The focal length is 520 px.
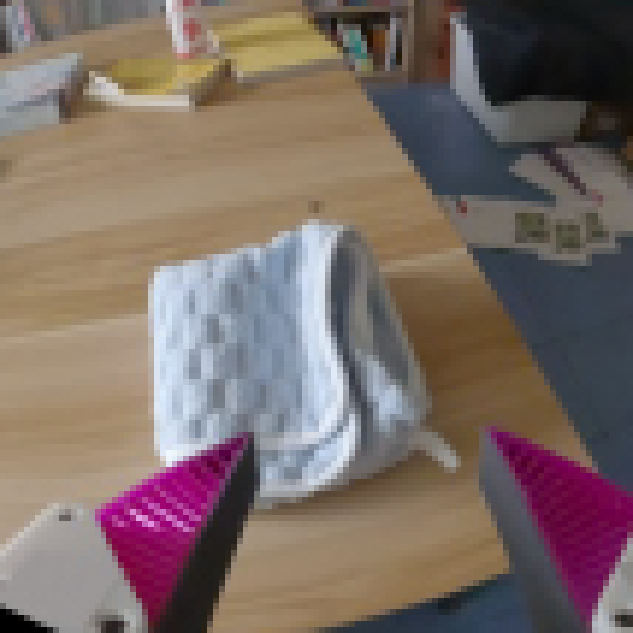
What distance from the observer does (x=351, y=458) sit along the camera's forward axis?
0.310 meters

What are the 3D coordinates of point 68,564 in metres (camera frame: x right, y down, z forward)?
(-0.050, 0.051, 0.085)

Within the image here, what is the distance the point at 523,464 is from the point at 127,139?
685 mm

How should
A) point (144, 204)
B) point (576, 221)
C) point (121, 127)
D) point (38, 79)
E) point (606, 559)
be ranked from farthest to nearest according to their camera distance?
point (576, 221)
point (38, 79)
point (121, 127)
point (144, 204)
point (606, 559)

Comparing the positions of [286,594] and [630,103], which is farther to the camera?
[630,103]

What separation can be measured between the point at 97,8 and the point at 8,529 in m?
1.567

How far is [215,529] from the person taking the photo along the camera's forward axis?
0.116 m

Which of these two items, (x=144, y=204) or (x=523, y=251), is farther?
(x=523, y=251)

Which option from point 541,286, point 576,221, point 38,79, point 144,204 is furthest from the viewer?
point 576,221

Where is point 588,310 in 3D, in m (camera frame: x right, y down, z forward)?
(0.764, 0.003, 1.324)

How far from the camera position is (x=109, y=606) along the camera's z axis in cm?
7.6

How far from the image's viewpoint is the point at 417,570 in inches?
12.20

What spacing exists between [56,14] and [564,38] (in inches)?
66.77

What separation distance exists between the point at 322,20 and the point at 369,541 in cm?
211.6

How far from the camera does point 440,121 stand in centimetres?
193.9

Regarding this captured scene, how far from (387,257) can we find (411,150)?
1.463m

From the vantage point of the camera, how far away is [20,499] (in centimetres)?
34.4

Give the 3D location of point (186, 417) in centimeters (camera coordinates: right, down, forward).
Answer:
(-8.4, 6.6, 32.4)

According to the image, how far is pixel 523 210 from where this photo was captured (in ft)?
5.175

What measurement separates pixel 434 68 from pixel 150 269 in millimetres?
2061

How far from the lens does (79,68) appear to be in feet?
2.587

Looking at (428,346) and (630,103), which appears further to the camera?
(630,103)

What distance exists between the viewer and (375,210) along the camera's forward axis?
1.765 ft
